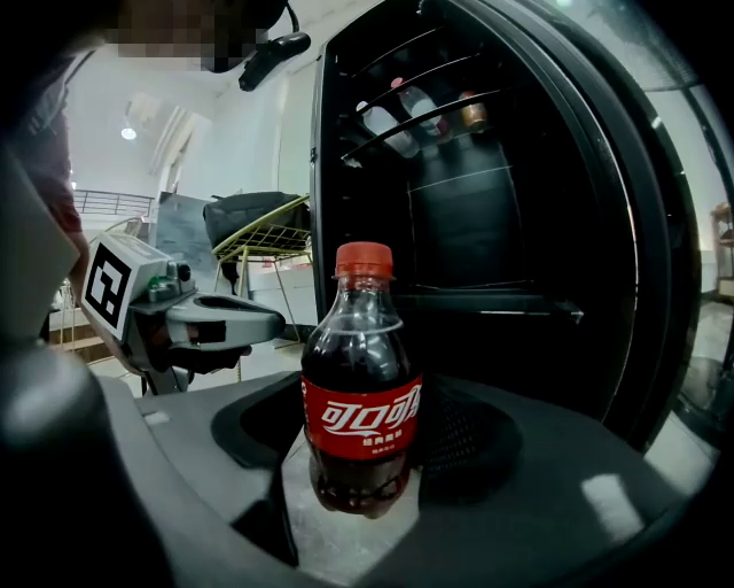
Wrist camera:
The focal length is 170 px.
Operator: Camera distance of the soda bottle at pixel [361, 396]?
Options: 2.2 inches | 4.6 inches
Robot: 2.2 inches
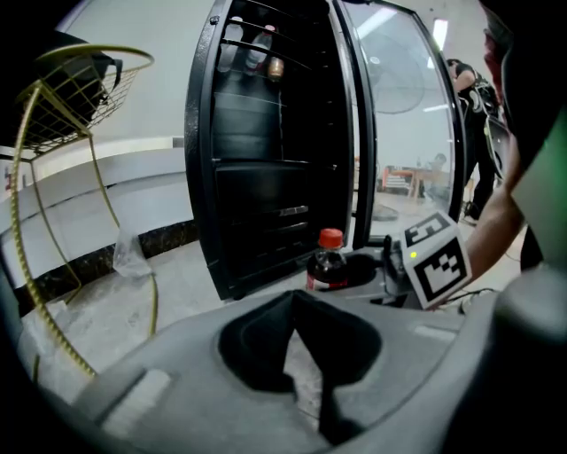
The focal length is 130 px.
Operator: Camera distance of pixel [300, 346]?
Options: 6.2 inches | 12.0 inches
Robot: 6.2 inches
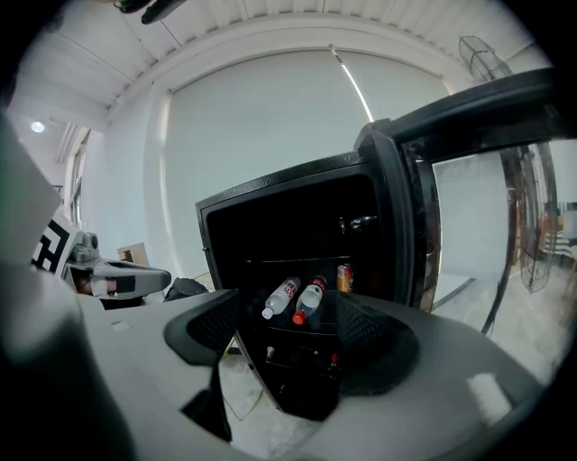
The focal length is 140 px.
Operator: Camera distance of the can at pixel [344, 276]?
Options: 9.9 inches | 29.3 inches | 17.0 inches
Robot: 17.0 inches
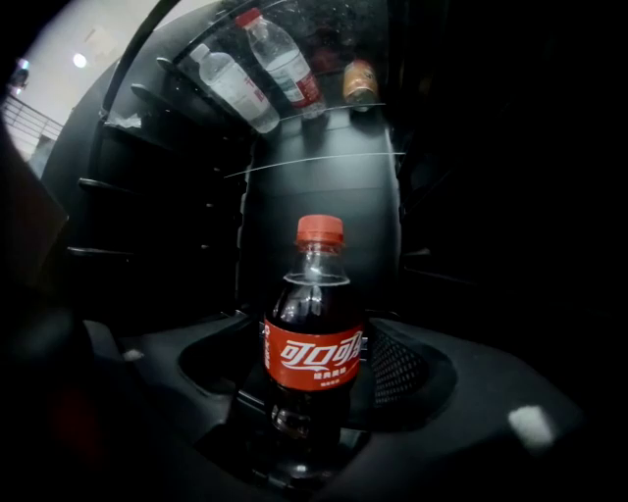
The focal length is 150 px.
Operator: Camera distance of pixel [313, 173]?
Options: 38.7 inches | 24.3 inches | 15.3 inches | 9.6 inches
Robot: 9.6 inches
